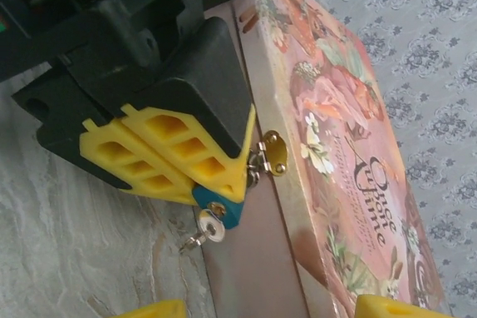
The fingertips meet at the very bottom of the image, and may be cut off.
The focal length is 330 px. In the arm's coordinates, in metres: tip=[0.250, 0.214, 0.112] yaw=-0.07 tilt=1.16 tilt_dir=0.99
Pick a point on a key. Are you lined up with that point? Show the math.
Key: pixel (210, 230)
Spot straight below the gripper: (236, 317)
Gap right in the image: about 0.006 m, after correcting for the viewing angle (in raw pixels, the point is left of the landing spot)
Gap up in the image: about 0.038 m
Image right, in the arm's axes = (cos(yaw), sin(yaw)) = (cos(-0.07), sin(-0.07)) = (0.998, -0.070)
Image up, in the arm's axes = (-sin(yaw), cos(yaw)) = (0.070, 0.998)
Move = gap right * image right + gap up * image up = 0.006 * (0.998, -0.070) + 0.038 * (0.070, 0.998) = (0.009, 0.038) m
New position = tip + move = (0.250, 0.214) + (0.009, 0.038) = (0.259, 0.252) m
Distance to move = sqrt(0.009^2 + 0.038^2) = 0.039 m
Lined up (within 0.02 m)? 0.039 >= 0.02, so no
